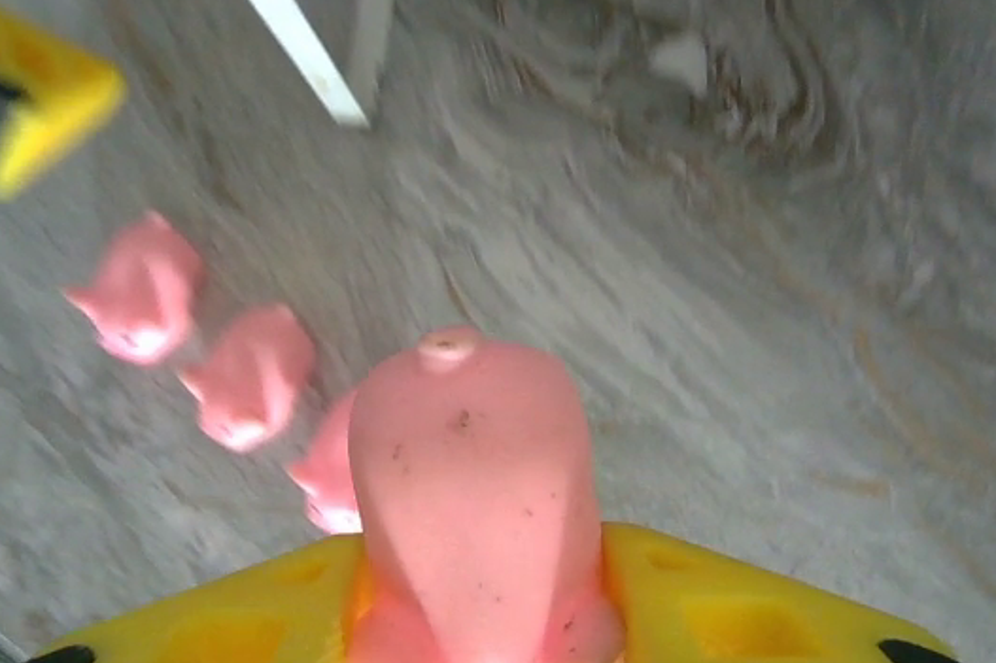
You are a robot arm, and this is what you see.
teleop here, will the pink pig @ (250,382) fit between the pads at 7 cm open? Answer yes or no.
Yes.

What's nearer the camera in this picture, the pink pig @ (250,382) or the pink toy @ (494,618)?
the pink toy

